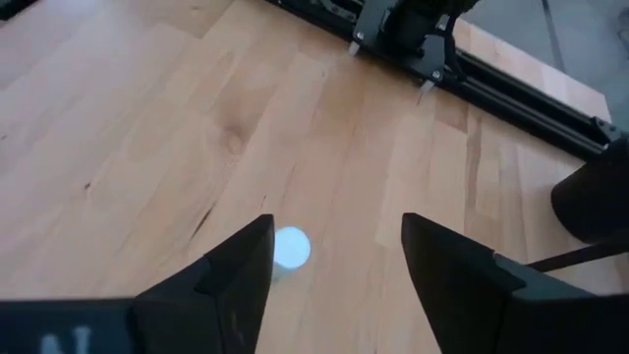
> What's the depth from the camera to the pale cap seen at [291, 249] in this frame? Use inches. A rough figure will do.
approx. 8 in
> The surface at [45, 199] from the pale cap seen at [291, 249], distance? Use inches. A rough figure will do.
approx. 7 in
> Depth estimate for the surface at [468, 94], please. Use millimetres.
approx. 428 mm
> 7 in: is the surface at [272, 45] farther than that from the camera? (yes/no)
yes
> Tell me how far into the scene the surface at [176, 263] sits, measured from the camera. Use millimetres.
approx. 237 mm
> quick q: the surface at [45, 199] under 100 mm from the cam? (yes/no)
no
